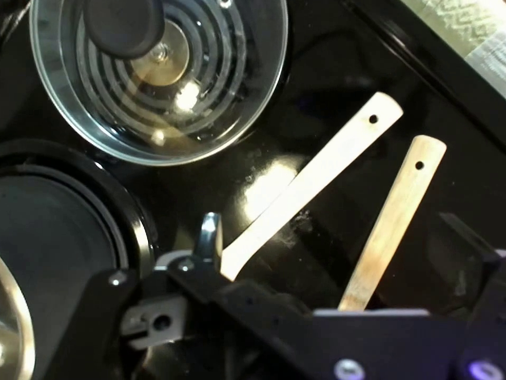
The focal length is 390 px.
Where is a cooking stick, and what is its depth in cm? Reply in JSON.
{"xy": [425, 152], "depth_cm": 30.1}
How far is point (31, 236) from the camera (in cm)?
28.0
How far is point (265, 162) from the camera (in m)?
0.332
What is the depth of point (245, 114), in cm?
30.5
